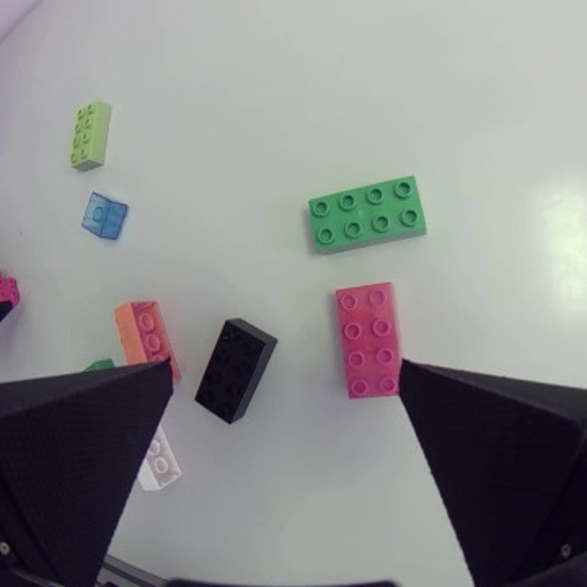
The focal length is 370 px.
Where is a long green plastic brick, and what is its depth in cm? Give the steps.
Location: (366, 212)
Endpoints: (310, 226), (420, 204)
Size in the image = √((420 - 310)² + (226 - 204)²) = 112 px
True size ≈ 6.3 cm
Depth = focal length × true size / size in the image = 370 × 6.3 / 112 = 20.8 cm
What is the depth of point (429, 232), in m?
0.206
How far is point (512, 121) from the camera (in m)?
0.187
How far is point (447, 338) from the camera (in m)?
0.200
